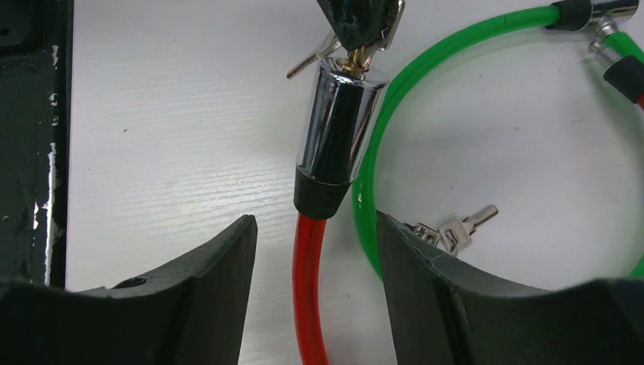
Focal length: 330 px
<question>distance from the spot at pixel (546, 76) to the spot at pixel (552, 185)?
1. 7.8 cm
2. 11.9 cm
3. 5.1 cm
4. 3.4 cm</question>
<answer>1</answer>
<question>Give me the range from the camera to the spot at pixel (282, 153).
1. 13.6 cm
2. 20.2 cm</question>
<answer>2</answer>
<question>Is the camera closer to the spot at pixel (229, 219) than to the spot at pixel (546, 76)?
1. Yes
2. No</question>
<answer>1</answer>
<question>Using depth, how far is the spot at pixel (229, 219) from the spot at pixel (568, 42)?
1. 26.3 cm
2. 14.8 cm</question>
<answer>1</answer>
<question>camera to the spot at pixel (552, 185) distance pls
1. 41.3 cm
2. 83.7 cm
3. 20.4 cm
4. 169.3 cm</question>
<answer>3</answer>
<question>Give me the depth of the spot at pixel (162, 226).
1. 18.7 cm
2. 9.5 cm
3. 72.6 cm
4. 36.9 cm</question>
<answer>1</answer>
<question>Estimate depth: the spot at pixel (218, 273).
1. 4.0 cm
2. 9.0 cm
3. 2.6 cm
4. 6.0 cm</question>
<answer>2</answer>
